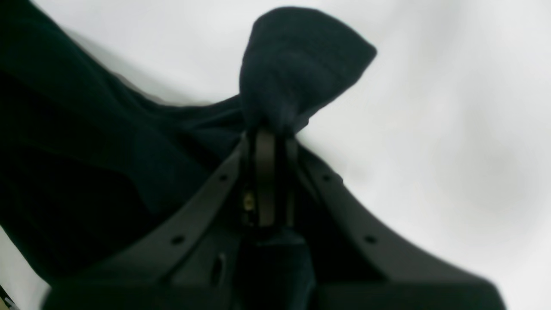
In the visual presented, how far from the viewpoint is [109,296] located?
39mm

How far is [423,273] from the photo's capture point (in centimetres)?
4.9

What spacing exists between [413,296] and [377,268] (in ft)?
0.040

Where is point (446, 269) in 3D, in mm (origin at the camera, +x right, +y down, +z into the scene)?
(36, 24, 50)

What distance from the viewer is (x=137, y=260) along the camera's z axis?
0.052m

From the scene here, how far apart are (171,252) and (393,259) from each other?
5.0cm

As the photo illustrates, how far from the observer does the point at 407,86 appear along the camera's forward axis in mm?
215

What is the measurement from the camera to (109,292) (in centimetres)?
3.9

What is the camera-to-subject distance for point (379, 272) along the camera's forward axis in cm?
5.0

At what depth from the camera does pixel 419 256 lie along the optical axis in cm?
5.3

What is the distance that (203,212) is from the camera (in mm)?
68

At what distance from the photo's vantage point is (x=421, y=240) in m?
0.218

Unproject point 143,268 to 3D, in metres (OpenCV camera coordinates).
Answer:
(-0.028, 0.024, 0.050)

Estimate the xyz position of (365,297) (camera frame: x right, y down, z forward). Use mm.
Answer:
(15, 23, 38)
